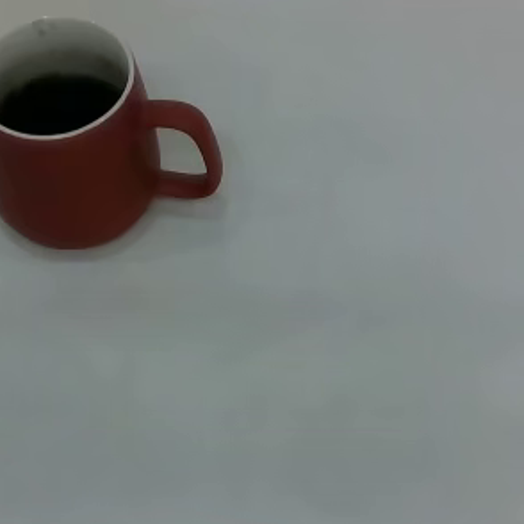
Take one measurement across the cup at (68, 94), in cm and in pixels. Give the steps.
Actual size ≈ 11.1 cm
Opposite edges: (36, 22), (130, 228)
Size in pixels = √((130 − 36)² + (228 − 22)²) = 226 px
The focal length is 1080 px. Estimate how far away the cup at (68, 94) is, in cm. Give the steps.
Distance from the camera = focal length × actual size ÷ size in pixels = 1080 × 11.1 ÷ 226 = 53.0 cm
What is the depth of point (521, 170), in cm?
59.2
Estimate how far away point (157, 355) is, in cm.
54.1
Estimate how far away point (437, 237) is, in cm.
57.1
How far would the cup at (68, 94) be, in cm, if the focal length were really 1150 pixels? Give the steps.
Distance from the camera = focal length × actual size ÷ size in pixels = 1150 × 11.1 ÷ 226 = 56.5 cm
